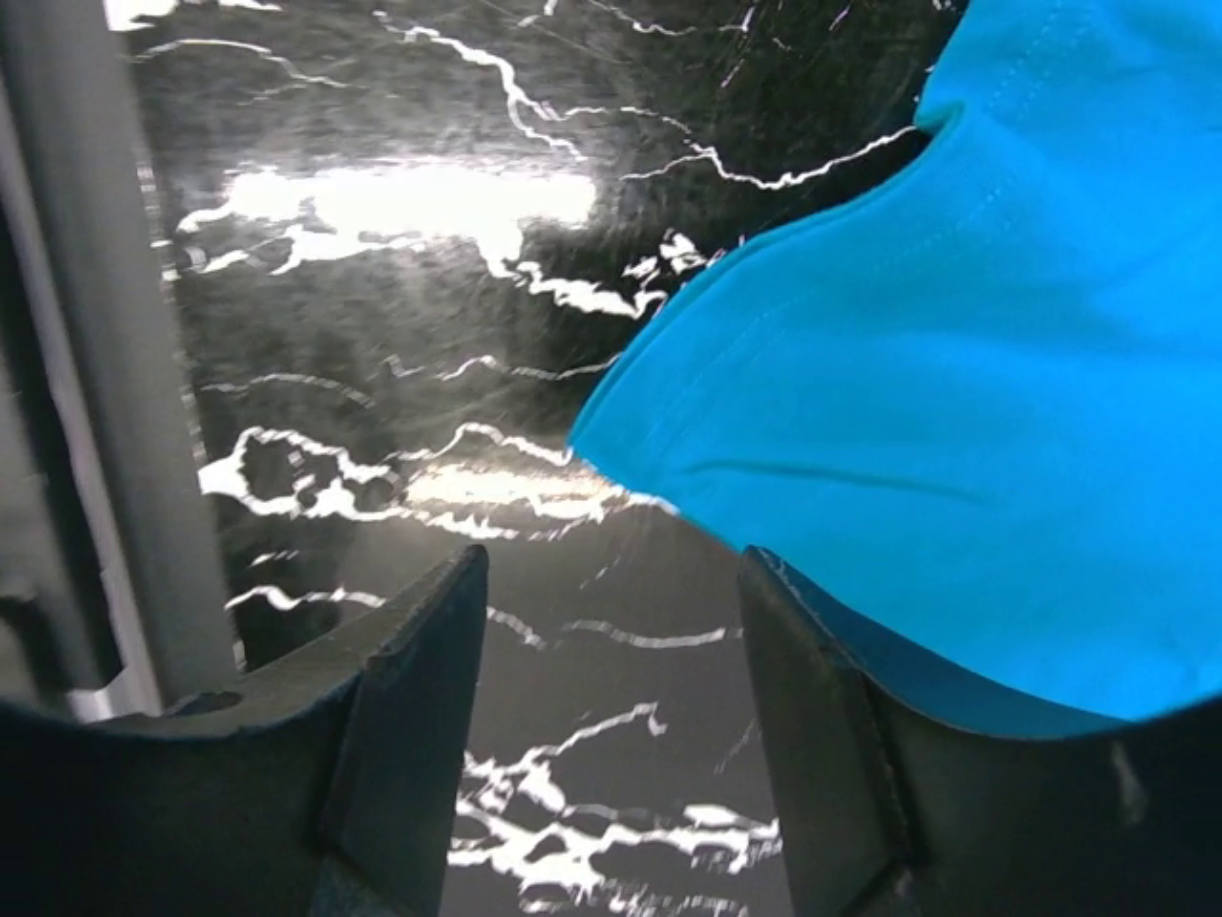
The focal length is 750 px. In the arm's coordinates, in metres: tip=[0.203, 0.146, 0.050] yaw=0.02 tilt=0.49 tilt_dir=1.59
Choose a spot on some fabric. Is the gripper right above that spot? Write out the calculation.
Fabric: at (940, 392)
Going straight down, the gripper lands at: (611, 491)
Error right in the picture ≈ 0.078 m
Error up in the picture ≈ 0.023 m
Picture right, in the arm's axes = (cos(yaw), sin(yaw)) = (cos(0.02), sin(0.02)) = (1.000, 0.020)
Picture up, in the arm's axes = (-sin(yaw), cos(yaw)) = (-0.020, 1.000)
Move = error right · picture right + error up · picture up = 0.078 · (1.000, 0.020) + 0.023 · (-0.020, 1.000) = (0.078, 0.025) m
New position = tip + move = (0.203, 0.146) + (0.078, 0.025) = (0.281, 0.171) m
Distance to move = √(0.078² + 0.025²) = 0.082 m
Lined up (within 0.02 m)? 0.082 ≥ 0.02, so no
